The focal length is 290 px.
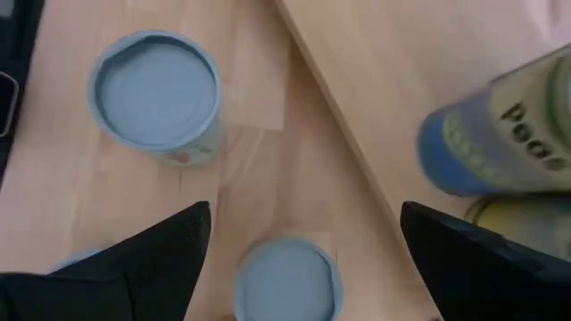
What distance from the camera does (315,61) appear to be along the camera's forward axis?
203 mm

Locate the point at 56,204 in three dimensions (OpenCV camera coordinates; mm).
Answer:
(-163, 30, 205)

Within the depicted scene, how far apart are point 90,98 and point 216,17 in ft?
0.477

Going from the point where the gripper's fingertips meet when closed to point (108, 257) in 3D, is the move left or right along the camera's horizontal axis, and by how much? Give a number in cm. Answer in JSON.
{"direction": "left", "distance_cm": 5.0}

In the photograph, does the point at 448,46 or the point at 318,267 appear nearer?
the point at 318,267

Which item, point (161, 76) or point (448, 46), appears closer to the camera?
point (161, 76)

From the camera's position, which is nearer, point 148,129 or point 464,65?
point 148,129

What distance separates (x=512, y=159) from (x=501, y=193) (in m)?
0.039

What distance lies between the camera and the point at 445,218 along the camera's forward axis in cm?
8.8

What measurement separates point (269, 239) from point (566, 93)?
0.187 m

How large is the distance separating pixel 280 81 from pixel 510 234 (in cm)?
19.2

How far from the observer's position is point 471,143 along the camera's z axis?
0.159m

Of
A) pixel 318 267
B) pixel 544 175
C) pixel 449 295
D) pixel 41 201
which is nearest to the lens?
pixel 449 295

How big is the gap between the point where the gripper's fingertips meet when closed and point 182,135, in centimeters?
7.9

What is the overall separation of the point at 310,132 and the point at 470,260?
180 mm

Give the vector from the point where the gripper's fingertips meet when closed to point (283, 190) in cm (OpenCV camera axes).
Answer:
(-1.1, 0.4, 12.4)

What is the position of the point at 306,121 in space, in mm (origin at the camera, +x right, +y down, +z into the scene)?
(19, -35, 245)

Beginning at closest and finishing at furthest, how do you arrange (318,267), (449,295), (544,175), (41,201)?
(449,295) → (544,175) → (318,267) → (41,201)

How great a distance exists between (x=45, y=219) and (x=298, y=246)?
7.08 inches

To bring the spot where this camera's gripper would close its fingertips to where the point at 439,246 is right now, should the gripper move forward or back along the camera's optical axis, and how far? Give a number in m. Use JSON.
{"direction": "back", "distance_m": 0.025}

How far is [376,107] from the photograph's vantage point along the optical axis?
0.669ft

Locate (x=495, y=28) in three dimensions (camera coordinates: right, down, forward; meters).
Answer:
(0.172, -0.109, 0.232)

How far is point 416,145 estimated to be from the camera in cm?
20.4

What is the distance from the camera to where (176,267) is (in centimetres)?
7.8

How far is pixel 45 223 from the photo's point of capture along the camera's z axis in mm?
202

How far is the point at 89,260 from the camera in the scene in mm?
62

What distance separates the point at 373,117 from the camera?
203mm
